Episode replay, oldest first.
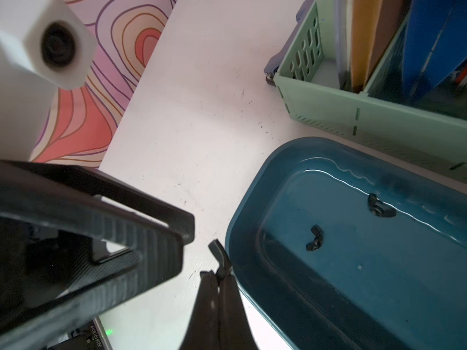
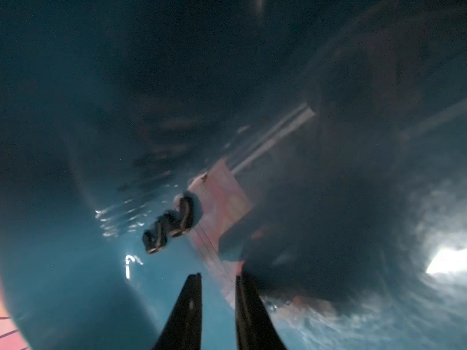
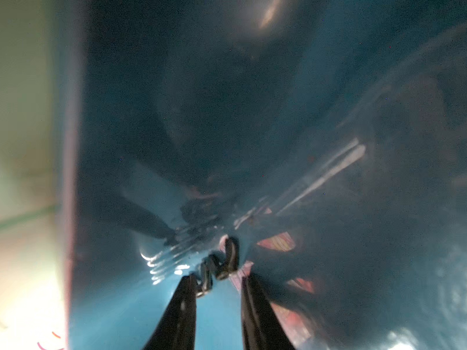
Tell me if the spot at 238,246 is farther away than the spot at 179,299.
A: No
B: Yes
B

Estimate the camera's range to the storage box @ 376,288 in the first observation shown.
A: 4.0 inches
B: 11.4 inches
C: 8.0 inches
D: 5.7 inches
C

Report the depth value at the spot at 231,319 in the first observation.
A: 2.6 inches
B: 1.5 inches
A

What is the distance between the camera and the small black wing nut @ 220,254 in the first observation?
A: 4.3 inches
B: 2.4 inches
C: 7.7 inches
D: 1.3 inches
A

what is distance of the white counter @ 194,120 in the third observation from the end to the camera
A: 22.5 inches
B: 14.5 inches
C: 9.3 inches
B

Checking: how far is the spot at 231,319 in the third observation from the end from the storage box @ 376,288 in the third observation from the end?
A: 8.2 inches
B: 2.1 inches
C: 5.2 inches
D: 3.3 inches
A

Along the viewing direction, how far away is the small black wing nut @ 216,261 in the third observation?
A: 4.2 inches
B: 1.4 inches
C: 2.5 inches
A

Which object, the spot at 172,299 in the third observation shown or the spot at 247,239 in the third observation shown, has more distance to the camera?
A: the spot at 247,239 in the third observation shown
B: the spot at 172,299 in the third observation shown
A

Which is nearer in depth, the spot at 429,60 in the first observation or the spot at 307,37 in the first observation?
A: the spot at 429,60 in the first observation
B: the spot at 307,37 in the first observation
A

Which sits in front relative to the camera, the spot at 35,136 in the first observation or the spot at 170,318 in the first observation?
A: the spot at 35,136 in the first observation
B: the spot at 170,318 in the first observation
A

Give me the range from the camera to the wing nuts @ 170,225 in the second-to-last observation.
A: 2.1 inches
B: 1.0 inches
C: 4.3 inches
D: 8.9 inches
C

